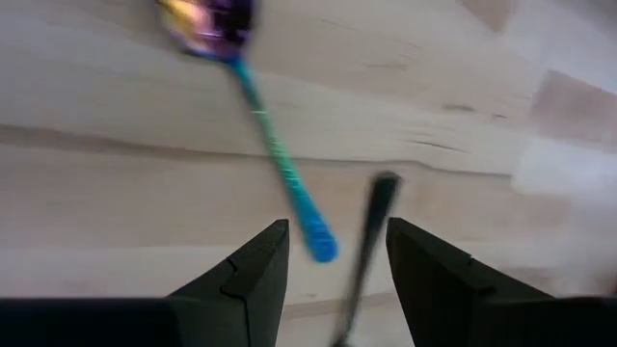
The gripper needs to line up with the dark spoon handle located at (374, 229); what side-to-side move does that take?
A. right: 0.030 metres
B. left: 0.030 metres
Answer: A. right: 0.030 metres
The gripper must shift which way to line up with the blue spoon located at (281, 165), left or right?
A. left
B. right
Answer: A. left
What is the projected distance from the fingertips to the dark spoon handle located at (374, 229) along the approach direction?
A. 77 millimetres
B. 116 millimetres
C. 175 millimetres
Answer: A. 77 millimetres
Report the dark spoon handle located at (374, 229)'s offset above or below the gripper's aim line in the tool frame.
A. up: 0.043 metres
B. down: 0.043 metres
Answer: B. down: 0.043 metres
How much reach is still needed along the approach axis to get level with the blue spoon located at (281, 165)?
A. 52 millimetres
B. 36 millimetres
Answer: A. 52 millimetres
